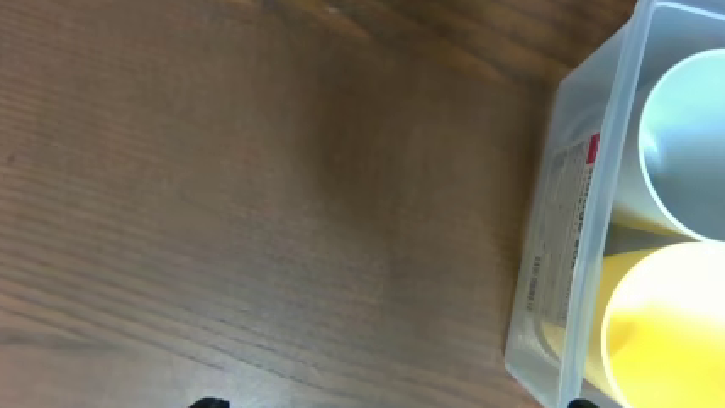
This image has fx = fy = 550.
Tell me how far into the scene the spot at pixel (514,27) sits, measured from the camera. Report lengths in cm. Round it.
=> Maybe 30 cm.
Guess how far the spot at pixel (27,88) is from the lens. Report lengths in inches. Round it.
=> It's about 11 in away.
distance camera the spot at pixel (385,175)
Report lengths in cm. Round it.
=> About 29 cm.
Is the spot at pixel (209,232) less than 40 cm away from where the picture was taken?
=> Yep.
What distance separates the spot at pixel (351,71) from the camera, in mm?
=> That's 287 mm.
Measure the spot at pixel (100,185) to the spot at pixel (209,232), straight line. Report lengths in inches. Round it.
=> The distance is about 2 in.
